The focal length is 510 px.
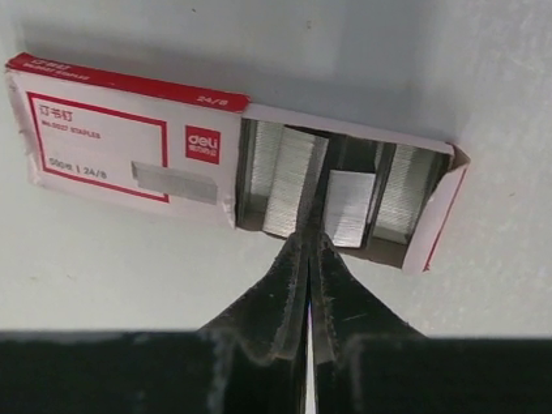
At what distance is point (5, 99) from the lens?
0.533ft

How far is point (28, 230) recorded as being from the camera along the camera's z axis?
0.638ft

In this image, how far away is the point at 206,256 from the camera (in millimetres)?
179

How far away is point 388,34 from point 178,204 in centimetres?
7.7

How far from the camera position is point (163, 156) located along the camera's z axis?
145 mm

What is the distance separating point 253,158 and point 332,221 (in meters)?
0.029

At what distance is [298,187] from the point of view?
0.142 metres

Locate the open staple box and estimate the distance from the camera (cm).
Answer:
(112, 137), 14.6 cm

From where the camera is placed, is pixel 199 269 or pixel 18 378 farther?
pixel 199 269

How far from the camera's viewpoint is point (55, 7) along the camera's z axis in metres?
0.140

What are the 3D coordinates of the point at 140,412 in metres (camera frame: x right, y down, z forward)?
(-0.008, 0.012, 0.032)

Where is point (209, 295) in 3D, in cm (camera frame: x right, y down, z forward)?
(-2.4, 3.2, 19.0)

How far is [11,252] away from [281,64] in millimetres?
138

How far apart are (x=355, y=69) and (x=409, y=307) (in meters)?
0.083

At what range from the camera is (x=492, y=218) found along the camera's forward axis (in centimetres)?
14.1

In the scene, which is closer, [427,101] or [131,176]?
[427,101]

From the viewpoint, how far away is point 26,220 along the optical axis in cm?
19.1
